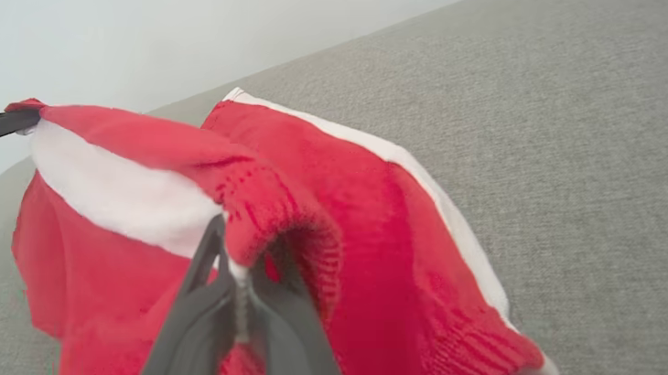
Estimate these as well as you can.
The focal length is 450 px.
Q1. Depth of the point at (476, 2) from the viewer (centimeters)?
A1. around 37.8cm

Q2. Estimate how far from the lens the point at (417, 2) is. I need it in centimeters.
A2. around 55.8cm

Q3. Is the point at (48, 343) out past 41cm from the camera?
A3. no

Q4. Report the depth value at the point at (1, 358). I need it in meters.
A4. around 0.243m

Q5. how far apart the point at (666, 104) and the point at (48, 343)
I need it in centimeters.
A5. around 33.0cm

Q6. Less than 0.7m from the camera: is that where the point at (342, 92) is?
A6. yes

